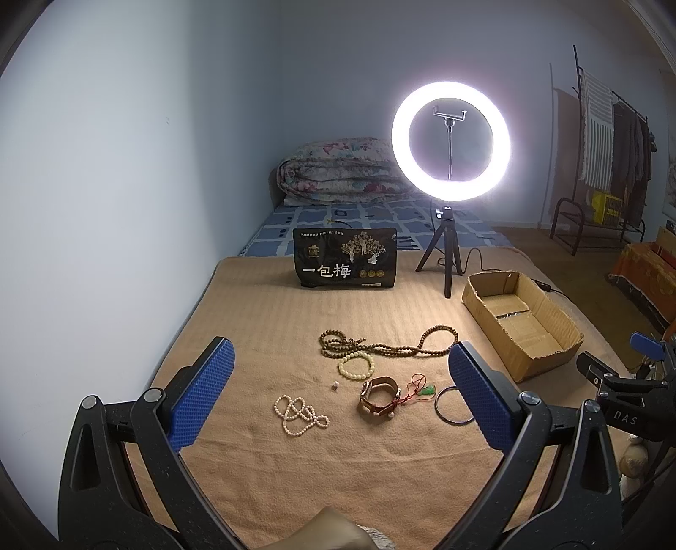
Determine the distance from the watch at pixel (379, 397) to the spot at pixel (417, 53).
~1.911 m

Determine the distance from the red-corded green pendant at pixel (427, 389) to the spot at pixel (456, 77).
~1.924 m

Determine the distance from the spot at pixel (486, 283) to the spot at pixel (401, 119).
~0.403 m

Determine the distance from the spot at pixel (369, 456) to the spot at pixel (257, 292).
~0.448 m

